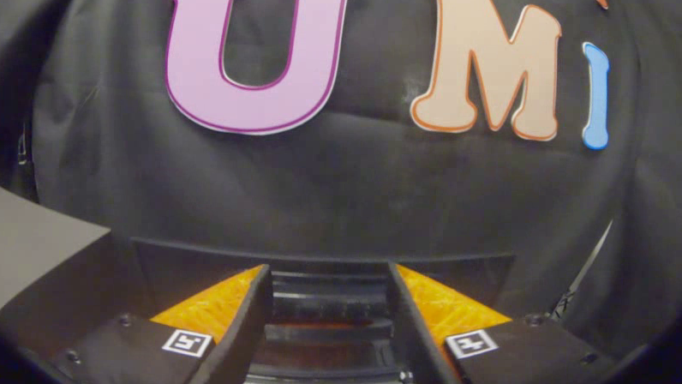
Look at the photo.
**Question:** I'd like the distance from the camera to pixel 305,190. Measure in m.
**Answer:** ~0.356 meters

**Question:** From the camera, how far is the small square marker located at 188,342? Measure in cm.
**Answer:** ~6.3 centimeters

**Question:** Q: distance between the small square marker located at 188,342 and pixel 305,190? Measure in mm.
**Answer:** ~299 millimeters

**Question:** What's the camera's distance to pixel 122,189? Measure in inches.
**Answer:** ~13.1 inches

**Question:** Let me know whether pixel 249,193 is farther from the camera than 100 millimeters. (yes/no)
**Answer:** yes

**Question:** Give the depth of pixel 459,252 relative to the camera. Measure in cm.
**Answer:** ~42.5 centimeters

